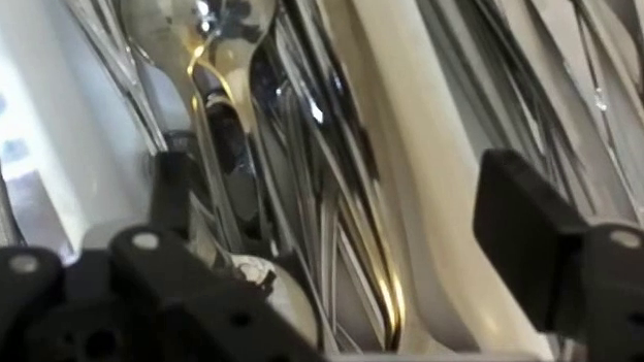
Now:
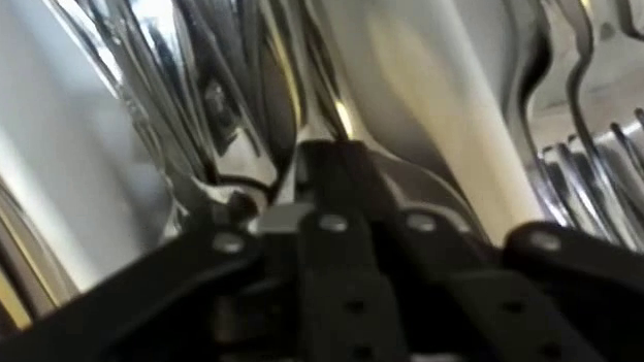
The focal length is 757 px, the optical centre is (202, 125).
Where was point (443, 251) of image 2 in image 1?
on the gripper
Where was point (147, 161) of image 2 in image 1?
hidden
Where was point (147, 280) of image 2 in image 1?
on the gripper
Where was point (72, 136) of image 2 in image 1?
hidden
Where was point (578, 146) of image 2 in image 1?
out of view
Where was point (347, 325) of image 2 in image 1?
on the gripper
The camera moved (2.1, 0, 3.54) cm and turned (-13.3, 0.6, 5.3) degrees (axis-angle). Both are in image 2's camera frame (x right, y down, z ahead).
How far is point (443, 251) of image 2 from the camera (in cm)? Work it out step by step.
Same point in image 1: it moves with the camera, so can't triangulate
Estimated depth ~ 11.9 cm
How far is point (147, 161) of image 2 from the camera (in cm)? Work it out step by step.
Same point in image 1: hidden, so can't triangulate
Estimated depth ~ 19.1 cm
